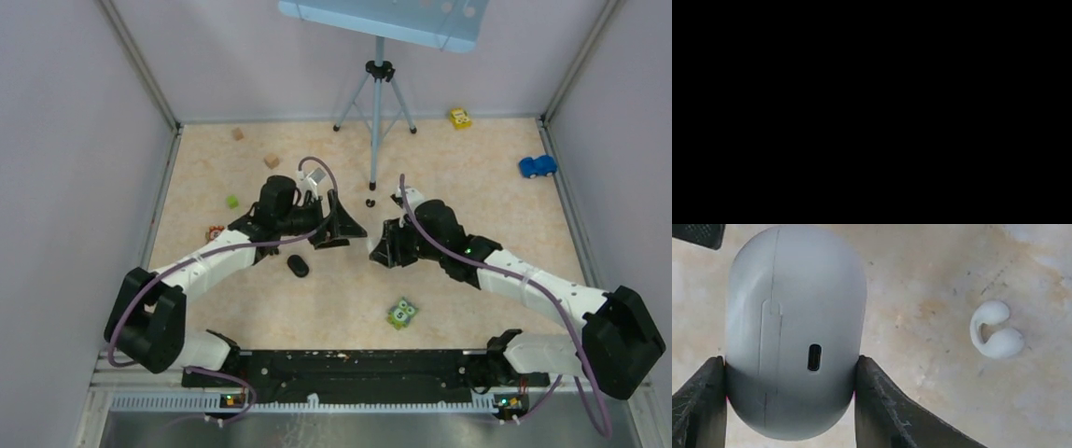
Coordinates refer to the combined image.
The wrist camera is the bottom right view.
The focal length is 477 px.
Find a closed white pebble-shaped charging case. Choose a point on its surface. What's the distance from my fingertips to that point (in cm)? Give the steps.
Where the fingertips would meet: pixel (794, 368), depth ≈ 14.9 cm
Closed white pebble-shaped charging case: pixel (794, 312), depth ≈ 12.6 cm
Ahead = object depth - fingertip depth = 12.6 - 14.9 = -2.3 cm
Right of the fingertips ≈ 0.1 cm
Down from the fingertips ≈ -1.8 cm
Straight-line distance = √(ahead² + right² + down²) = √((-2.3)² + 0.1² + (-1.8)²) = 2.9 cm
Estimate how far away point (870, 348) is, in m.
0.265
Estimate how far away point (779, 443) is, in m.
0.290
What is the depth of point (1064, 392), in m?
0.222
